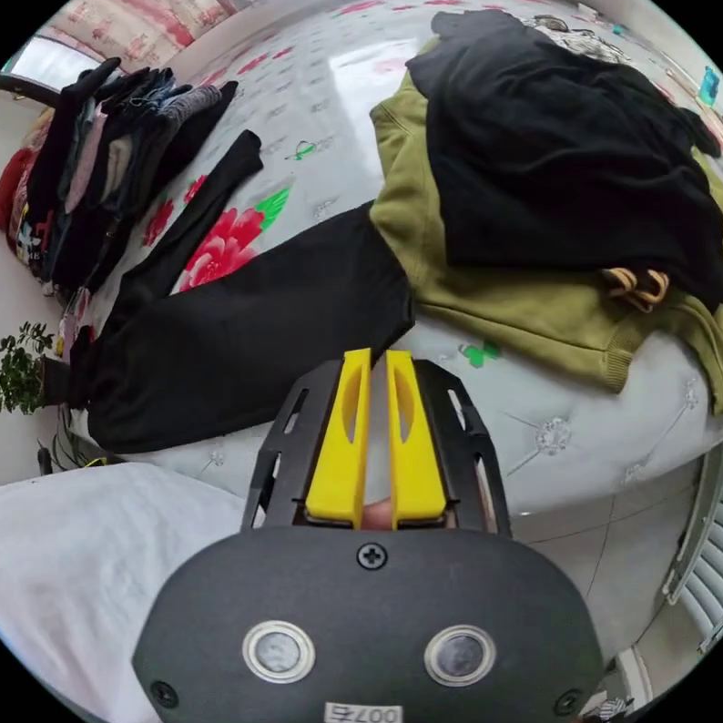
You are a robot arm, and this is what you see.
closest between the point at (147, 426) and the point at (419, 157) ... point at (419, 157)
estimated depth of the point at (311, 133) (cm) ... 26.4
sensor-to-point at (309, 318) distance (cm) ... 21.5
the point at (426, 451) observed depth (cm) ... 7.2
depth order the point at (229, 229) vs the point at (450, 300) - farther ... point at (229, 229)
